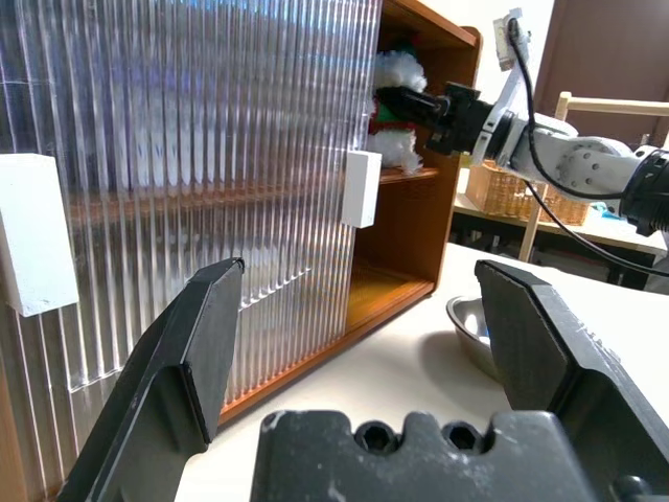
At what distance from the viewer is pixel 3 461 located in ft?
0.546

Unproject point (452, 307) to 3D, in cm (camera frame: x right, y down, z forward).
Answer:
(12.0, 5.8, 42.2)

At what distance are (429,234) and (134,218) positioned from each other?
1.355 ft

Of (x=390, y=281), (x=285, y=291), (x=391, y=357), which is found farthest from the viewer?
(x=390, y=281)

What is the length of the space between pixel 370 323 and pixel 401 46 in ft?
0.939

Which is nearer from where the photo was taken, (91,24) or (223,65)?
(91,24)

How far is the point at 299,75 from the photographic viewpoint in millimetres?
254

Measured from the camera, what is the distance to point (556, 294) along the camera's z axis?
0.083 meters

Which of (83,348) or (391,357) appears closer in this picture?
(83,348)

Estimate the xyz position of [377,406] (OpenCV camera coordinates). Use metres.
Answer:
(0.033, 0.118, 0.312)

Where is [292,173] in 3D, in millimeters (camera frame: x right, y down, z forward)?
(-28, -51, 270)

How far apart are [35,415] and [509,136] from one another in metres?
0.398

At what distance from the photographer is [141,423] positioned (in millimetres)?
61

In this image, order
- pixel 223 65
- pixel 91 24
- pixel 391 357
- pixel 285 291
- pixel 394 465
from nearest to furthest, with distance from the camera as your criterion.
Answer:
pixel 394 465 < pixel 91 24 < pixel 223 65 < pixel 285 291 < pixel 391 357

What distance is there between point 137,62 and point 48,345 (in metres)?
0.128

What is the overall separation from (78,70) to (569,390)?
191mm

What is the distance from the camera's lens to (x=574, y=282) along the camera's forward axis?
0.658 metres

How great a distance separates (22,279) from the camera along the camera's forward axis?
143 millimetres

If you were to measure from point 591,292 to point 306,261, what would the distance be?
1.722ft

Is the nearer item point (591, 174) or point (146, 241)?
point (146, 241)

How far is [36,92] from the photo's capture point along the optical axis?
0.149 meters

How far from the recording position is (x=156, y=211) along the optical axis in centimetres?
20.0

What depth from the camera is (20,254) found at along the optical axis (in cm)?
14.0
